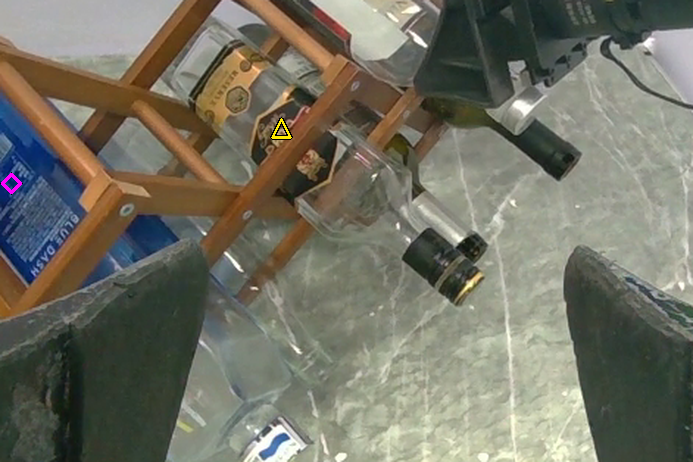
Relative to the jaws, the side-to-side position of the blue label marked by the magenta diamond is 221 mm left.
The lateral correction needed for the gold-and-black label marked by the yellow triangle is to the left.
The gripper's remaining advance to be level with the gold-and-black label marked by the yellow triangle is 214 mm.
